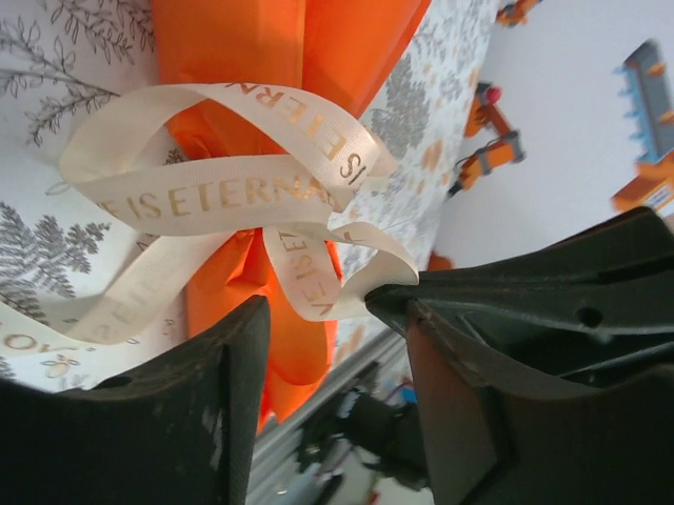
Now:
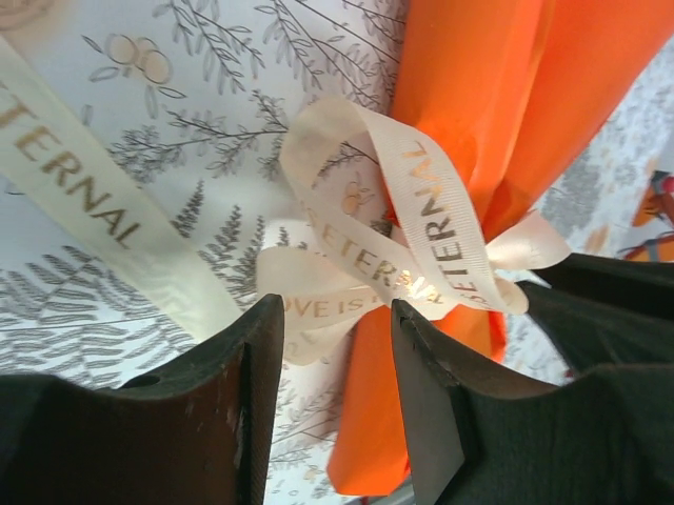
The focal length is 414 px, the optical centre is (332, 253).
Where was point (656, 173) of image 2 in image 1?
[479, 85]
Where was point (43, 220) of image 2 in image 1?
out of view
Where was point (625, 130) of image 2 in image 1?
[444, 44]
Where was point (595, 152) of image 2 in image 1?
[417, 68]
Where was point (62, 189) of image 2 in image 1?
out of view
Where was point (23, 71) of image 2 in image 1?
out of view
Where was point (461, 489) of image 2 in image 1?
on the gripper
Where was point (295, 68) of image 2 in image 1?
out of view
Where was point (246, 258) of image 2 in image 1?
out of view
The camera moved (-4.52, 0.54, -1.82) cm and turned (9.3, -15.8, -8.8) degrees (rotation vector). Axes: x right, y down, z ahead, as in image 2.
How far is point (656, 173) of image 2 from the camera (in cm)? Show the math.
Same point in image 1: (479, 85)
Lens distortion: small
Corrected for the turn = (479, 85) rotated by (-9.3, 15.8, 8.8) degrees = (636, 175)
Shift in x = 636 - 656 = -20 px
Pixels from centre = 636 - 332 = 304 px
Depth = (focal length * move right - pixels from centre * move ahead) / shift = (414 * (-4.52) - 304 * (-1.82)) / (-20) = (-1871.28 - (-553.28)) / (-20) = -1318 / (-20) = 65.9 cm
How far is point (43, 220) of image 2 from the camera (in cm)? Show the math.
Same point in image 1: out of view, so can't triangulate
Estimated depth: about 12.2 cm
